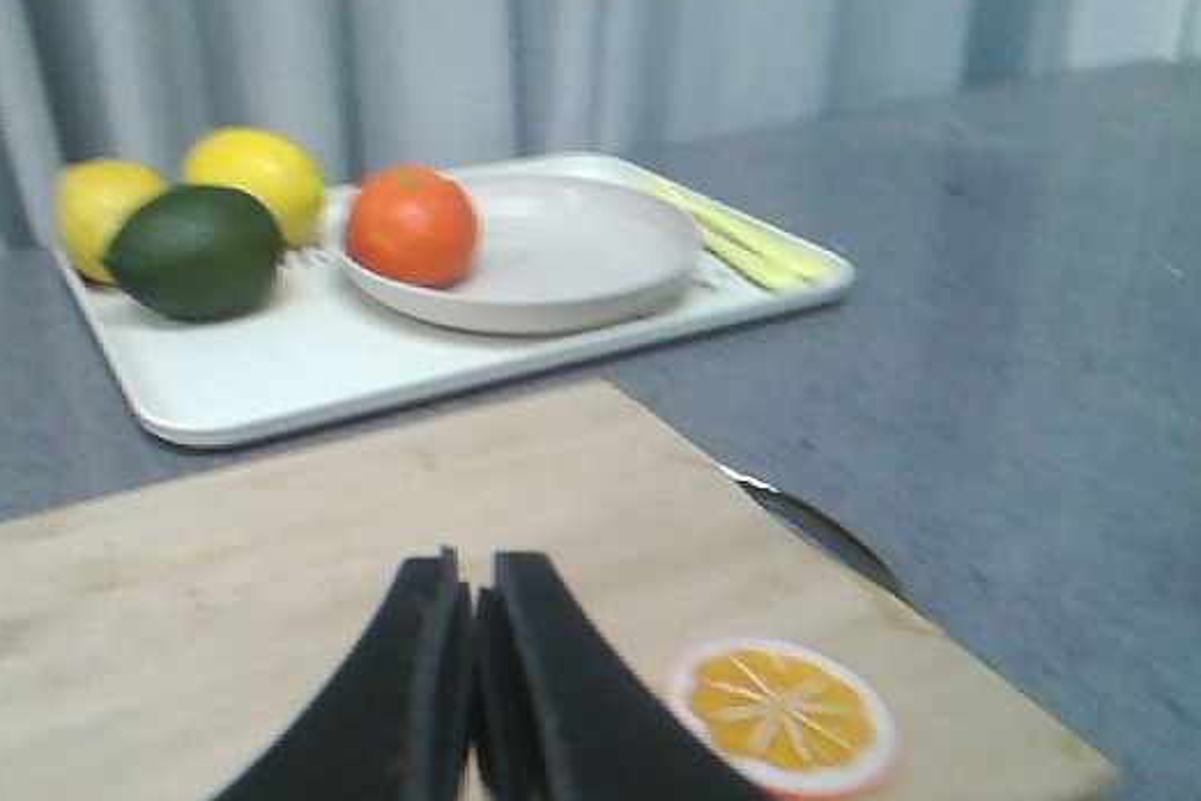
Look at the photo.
- how wide the orange seen at (x=412, y=219) is in centimetres?
- 6.7 centimetres
- Which would the camera see as farther away: the orange seen at (x=412, y=219) or the plate seen at (x=580, y=254)?
- the plate
